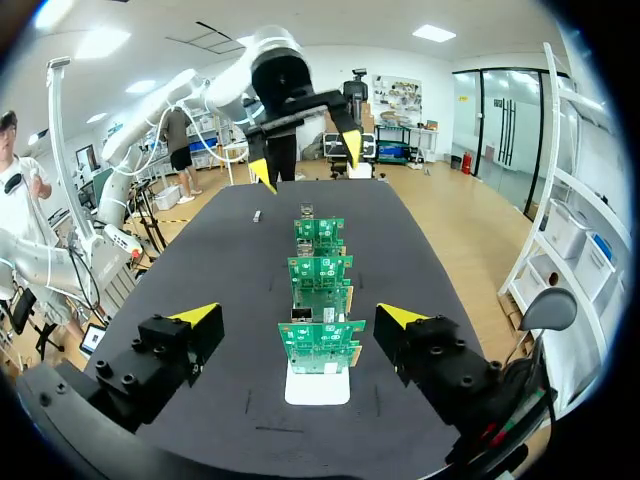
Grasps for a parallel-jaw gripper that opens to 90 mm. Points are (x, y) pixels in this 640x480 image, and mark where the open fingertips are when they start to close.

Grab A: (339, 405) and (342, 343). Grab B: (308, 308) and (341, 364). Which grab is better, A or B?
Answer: B

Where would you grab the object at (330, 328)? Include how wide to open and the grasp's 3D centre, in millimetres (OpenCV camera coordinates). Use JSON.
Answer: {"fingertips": [[278, 334], [367, 337]], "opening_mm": 74, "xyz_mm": [13, 85, 157]}

